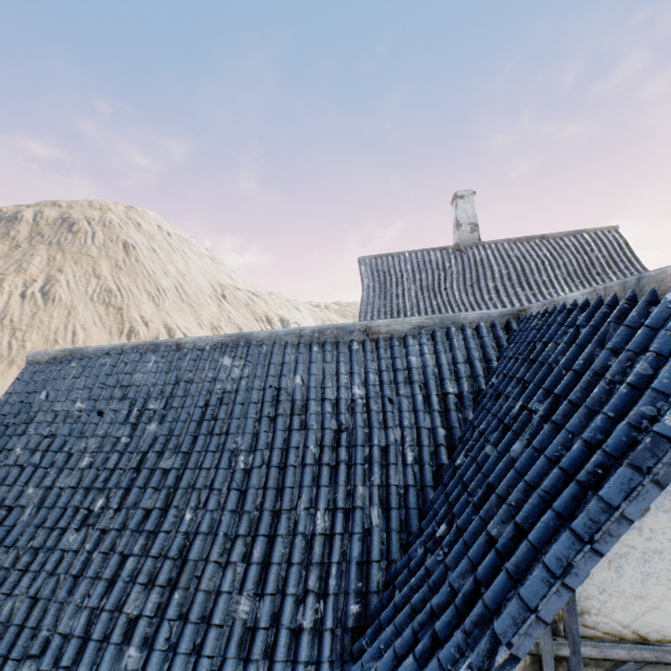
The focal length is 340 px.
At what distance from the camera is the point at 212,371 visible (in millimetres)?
4723

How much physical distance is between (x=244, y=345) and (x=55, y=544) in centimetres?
300

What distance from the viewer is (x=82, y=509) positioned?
379cm

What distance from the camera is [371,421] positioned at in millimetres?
3814

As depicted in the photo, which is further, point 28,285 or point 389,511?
point 28,285

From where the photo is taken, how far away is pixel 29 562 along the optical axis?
3.48m

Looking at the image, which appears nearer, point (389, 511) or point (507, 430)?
point (507, 430)

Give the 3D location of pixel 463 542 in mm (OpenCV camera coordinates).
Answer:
(870, 1403, 2273)

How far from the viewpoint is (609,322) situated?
7.61 ft

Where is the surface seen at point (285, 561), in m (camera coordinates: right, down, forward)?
(-0.47, 2.11, 3.13)

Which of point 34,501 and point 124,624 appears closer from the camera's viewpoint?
point 124,624

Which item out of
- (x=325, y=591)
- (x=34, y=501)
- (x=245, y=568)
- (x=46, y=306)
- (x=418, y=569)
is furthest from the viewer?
(x=46, y=306)

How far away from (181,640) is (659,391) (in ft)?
12.5

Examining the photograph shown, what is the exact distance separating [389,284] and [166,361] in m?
9.97

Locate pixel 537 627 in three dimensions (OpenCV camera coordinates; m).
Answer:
(0.89, 1.29, 1.48)

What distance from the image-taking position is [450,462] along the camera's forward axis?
133 inches

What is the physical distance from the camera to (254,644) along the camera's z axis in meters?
2.70

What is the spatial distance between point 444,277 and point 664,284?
11636 millimetres

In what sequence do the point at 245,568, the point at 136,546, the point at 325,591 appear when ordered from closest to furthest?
the point at 325,591, the point at 245,568, the point at 136,546

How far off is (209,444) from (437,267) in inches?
466

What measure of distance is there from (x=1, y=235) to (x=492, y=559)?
94.8 m

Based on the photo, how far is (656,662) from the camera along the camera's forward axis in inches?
82.9

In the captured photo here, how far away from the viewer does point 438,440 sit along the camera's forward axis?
11.7 ft
